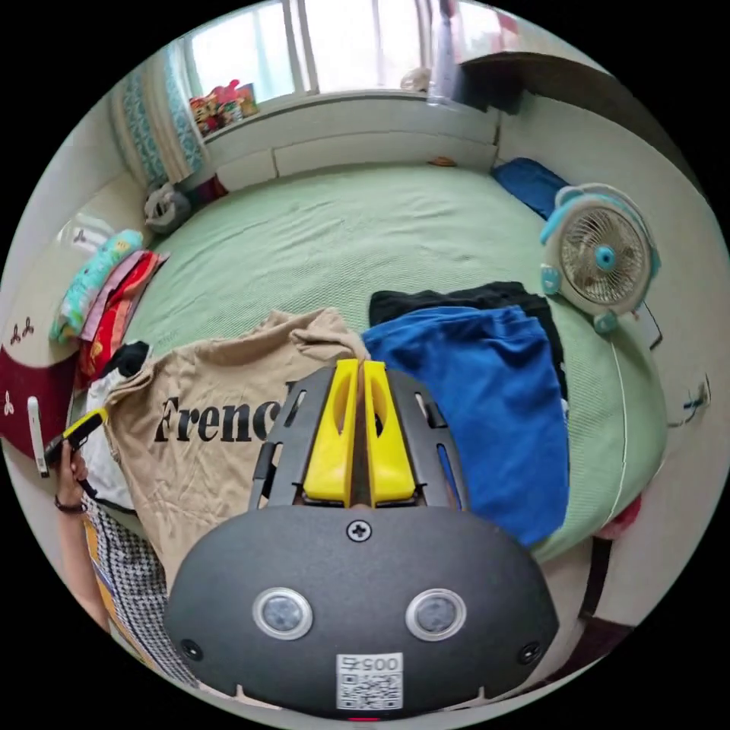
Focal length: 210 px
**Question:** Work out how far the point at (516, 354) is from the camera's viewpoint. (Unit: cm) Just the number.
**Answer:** 21.3

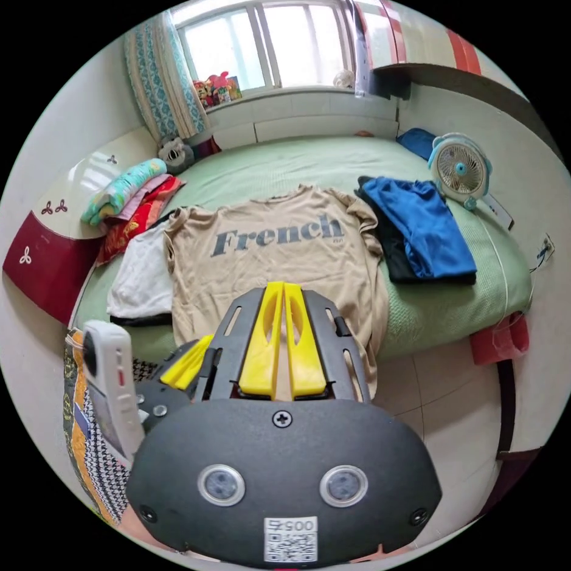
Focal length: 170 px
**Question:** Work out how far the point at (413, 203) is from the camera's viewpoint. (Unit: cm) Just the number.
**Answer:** 32.1

